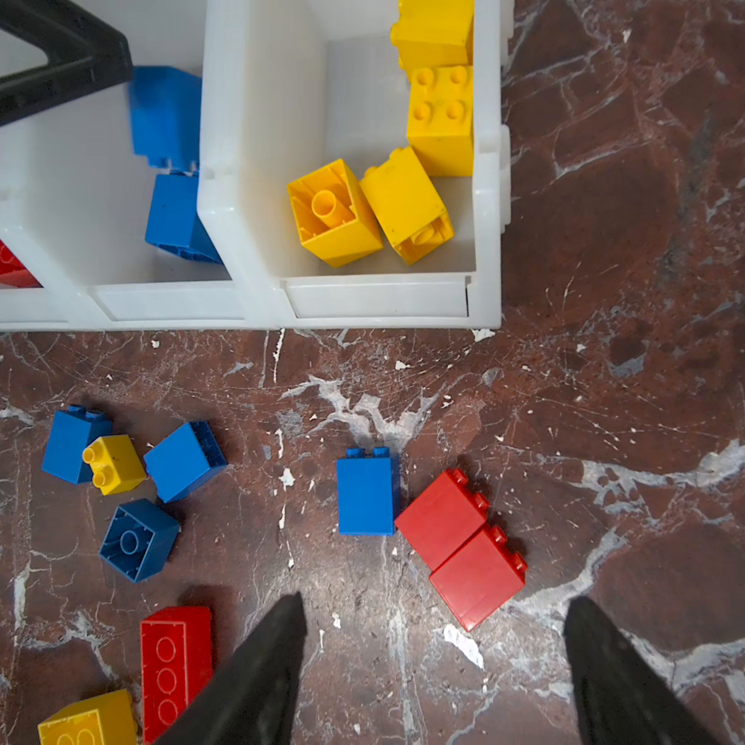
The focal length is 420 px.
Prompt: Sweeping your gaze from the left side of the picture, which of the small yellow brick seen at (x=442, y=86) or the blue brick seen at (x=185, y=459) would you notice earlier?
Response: The blue brick

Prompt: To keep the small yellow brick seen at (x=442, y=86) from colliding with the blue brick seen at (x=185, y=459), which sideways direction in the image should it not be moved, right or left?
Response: Left

